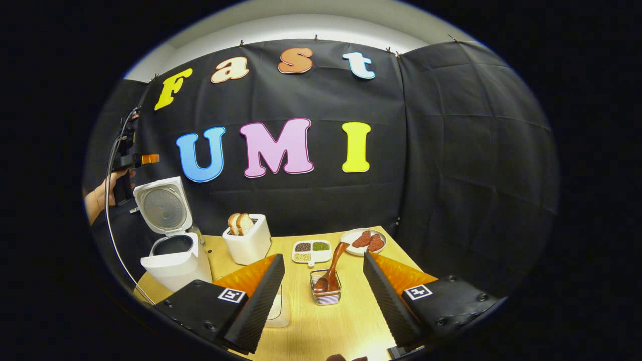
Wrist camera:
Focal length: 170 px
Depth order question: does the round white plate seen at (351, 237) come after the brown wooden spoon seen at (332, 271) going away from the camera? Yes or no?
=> Yes.
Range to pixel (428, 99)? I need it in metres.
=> Approximately 0.633 metres.
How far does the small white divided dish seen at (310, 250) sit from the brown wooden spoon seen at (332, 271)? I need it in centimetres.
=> Approximately 24.8 centimetres.
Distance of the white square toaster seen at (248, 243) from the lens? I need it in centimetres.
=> Approximately 49.0 centimetres.
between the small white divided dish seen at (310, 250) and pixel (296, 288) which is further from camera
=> The small white divided dish seen at (310, 250).
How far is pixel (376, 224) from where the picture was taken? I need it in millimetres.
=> Approximately 944 millimetres.
